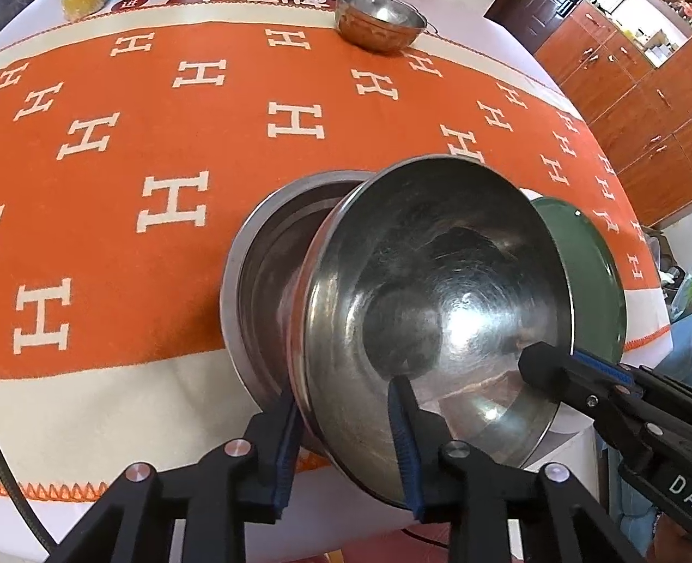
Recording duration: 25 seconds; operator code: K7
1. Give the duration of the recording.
The recording lasts 25 seconds.
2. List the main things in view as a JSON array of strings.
["shiny metal bowl in the gripper", "metal bowl or basin underneath", "small metal bowl", "dark green dish", "patterned tablecloth", "wooden cabinets", "black gripper"]
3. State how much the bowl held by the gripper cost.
Can't tell from the photo.
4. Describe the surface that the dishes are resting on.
A table with a patterned orange-and-cream cloth.
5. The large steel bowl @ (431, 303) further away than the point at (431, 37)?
nope
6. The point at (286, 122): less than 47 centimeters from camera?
yep
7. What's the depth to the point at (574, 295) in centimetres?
24.7 centimeters
